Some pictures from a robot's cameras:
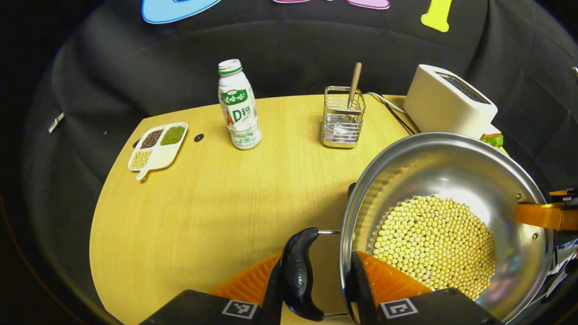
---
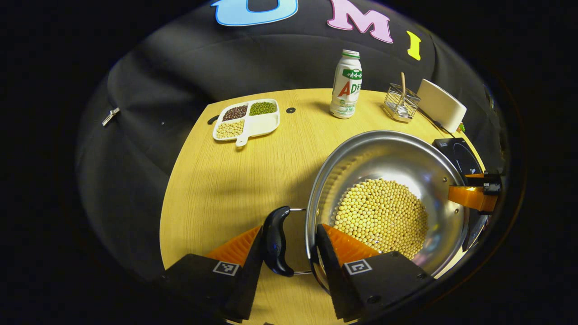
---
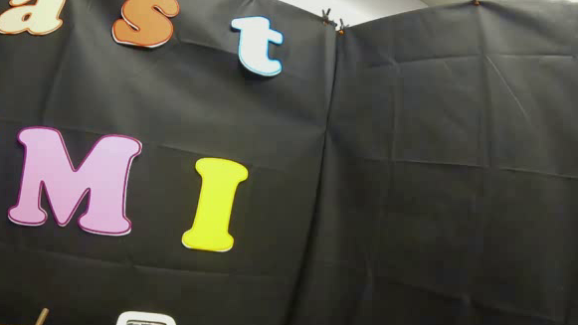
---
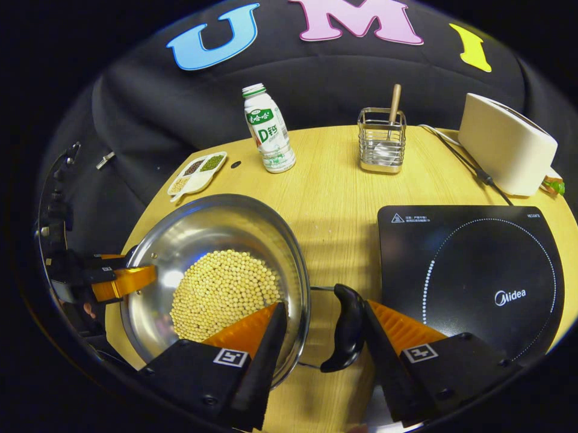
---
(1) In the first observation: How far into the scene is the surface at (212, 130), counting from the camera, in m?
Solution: about 0.484 m
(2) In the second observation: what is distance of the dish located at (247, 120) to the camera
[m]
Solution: about 0.328 m
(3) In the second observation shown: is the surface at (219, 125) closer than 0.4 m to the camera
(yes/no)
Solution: yes
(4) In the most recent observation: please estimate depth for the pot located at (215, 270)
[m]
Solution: about 0.226 m
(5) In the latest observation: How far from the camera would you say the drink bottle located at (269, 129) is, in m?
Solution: about 0.306 m
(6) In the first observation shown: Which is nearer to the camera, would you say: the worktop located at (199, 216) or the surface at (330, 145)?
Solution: the worktop located at (199, 216)
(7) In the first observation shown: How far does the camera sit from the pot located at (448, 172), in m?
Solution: about 0.195 m
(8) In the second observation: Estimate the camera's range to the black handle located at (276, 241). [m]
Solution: about 0.113 m
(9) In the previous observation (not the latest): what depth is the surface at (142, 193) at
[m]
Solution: about 0.858 m
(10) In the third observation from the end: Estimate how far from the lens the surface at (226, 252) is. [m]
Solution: about 0.086 m
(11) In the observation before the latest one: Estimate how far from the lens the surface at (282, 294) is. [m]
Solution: about 1.071 m
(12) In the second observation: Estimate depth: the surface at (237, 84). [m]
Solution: about 0.457 m
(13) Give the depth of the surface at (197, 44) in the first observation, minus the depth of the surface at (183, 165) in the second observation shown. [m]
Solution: 0.176 m
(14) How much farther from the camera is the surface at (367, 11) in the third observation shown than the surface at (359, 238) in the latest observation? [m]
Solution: 1.876 m
